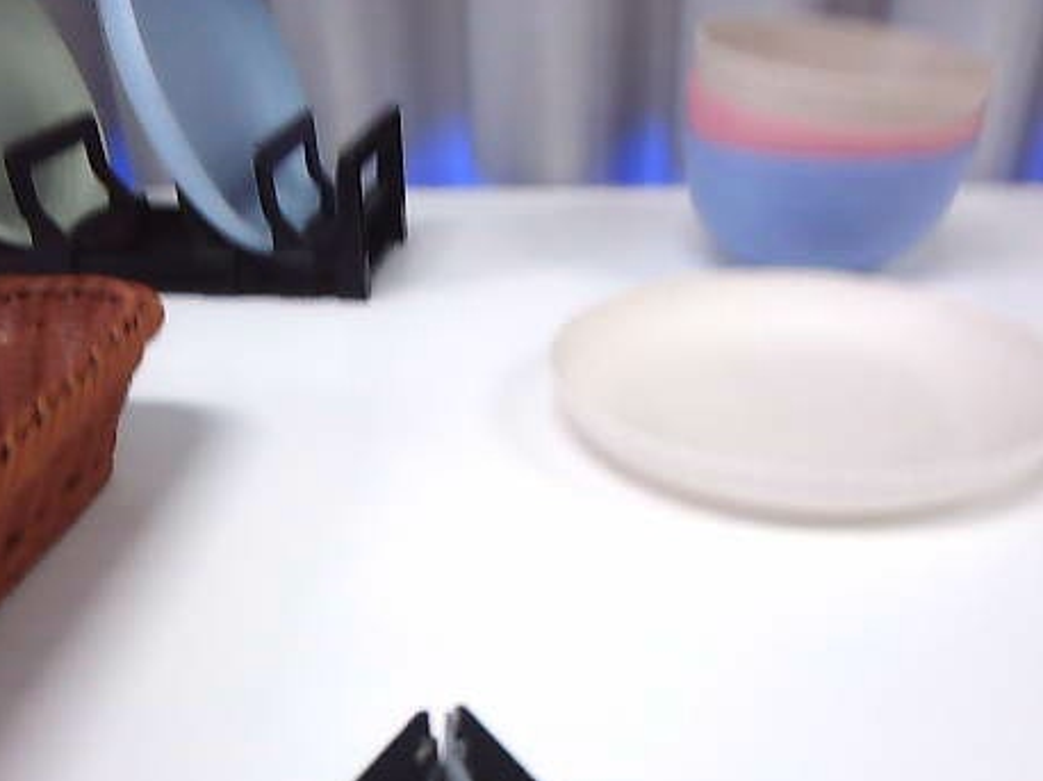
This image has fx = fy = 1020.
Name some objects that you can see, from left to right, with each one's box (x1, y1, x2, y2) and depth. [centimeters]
- blue bowl: [683, 132, 975, 271]; 52.1 cm
- pink bowl: [688, 73, 984, 157]; 52.1 cm
- beige bowl: [695, 16, 993, 132]; 58.3 cm

